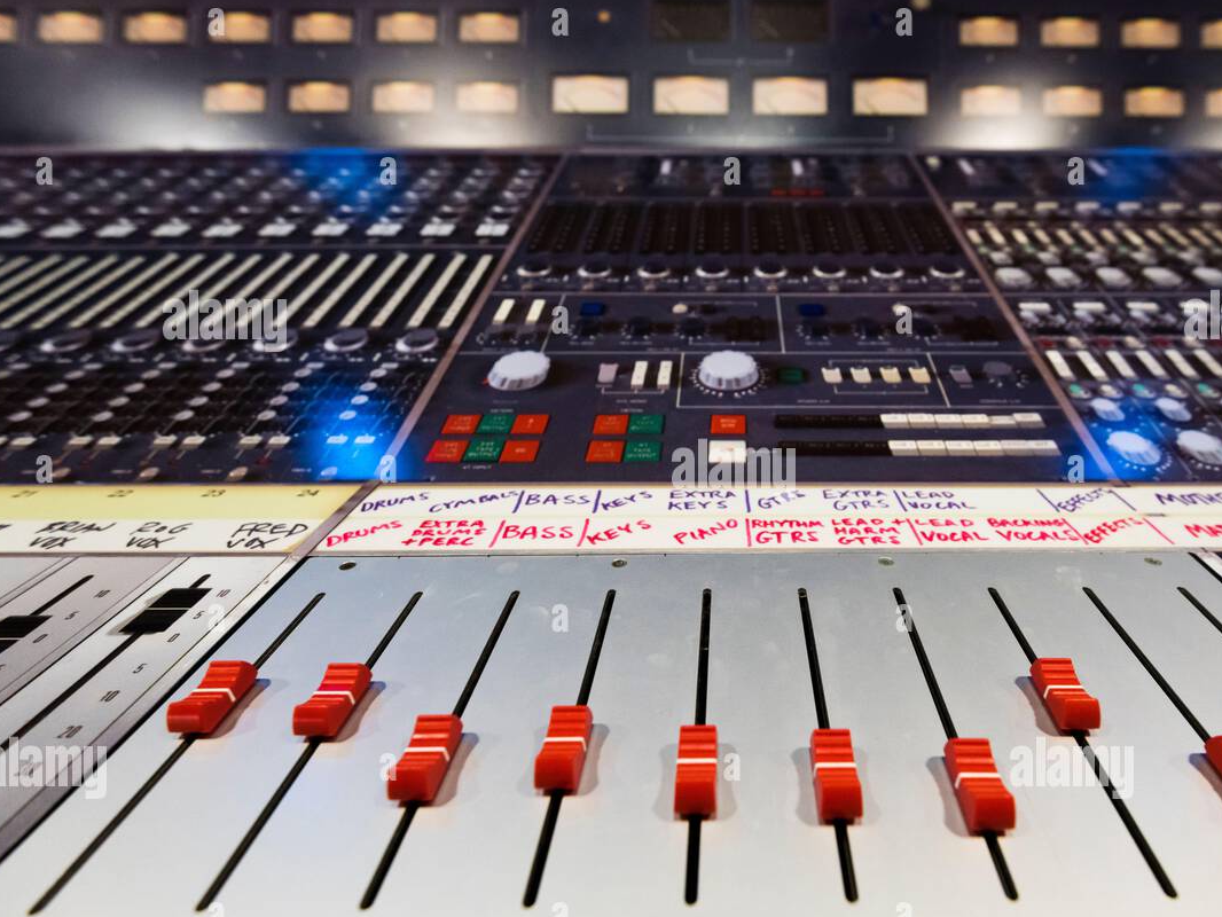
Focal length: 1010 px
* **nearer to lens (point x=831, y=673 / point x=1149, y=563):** point x=831, y=673
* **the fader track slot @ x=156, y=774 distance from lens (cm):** 21
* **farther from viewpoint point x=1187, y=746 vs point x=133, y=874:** point x=1187, y=746
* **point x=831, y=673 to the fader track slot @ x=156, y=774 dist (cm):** 15
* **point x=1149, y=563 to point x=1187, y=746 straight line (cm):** 8
